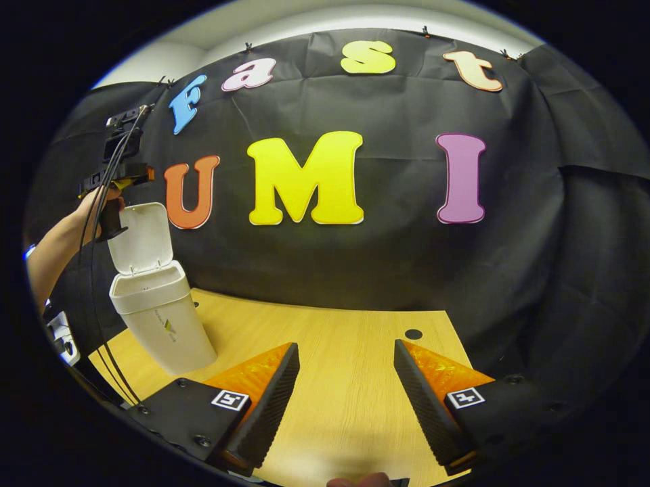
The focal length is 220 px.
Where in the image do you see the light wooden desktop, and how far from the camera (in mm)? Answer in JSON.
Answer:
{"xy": [346, 352], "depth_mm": 519}

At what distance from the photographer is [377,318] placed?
678 mm

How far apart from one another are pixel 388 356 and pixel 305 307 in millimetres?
366

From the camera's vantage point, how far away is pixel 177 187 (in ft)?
2.27

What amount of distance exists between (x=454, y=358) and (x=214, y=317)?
0.79m

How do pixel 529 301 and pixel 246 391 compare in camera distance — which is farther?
pixel 529 301

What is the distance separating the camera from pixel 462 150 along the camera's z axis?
0.48 meters

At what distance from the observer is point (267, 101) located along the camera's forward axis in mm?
574

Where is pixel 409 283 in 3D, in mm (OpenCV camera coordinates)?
(272, 144, 647)

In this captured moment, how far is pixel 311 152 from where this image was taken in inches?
23.09

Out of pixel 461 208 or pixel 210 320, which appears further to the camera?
pixel 210 320

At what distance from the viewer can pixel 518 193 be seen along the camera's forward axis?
1.546 feet

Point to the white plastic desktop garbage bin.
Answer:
(162, 326)

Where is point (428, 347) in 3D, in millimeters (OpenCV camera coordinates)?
(290, 338, 501)

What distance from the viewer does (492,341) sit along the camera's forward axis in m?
0.63

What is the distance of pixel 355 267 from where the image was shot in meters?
0.66

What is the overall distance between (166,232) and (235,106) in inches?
21.17

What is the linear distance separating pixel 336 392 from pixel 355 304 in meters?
0.38

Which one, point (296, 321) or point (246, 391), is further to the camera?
point (296, 321)
